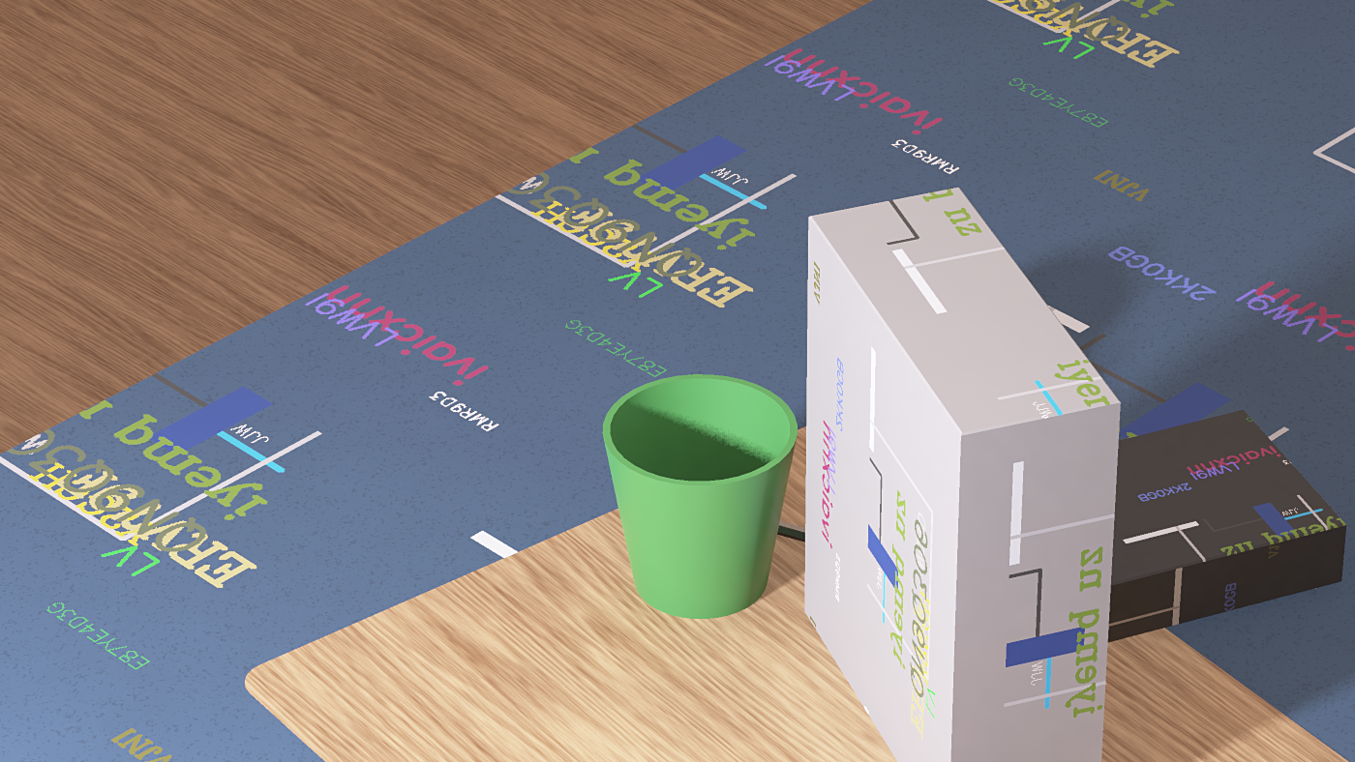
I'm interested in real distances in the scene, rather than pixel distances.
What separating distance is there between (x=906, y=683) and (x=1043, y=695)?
63 mm

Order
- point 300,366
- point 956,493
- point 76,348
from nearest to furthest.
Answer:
point 956,493
point 300,366
point 76,348

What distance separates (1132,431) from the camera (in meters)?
2.152

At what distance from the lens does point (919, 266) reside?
6.248 ft

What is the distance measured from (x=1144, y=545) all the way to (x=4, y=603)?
47.2 centimetres

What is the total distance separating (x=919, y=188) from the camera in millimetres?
2318

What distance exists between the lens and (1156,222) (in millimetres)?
2291

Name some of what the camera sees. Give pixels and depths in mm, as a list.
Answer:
- box [955, 489]: 1829 mm

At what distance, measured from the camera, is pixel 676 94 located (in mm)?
3706

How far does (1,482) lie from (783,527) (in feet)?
1.108

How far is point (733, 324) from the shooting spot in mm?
2224

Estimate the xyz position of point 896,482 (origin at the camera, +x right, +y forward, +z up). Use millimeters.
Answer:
(84, 1894, -39)

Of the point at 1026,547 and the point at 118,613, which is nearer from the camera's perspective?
the point at 1026,547

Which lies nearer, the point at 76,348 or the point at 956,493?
the point at 956,493

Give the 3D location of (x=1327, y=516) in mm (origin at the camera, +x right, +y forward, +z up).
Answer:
(268, 2046, -56)

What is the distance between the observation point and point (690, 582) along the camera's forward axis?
2.027 m

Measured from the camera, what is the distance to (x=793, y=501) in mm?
2110

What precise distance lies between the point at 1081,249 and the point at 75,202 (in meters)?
1.454
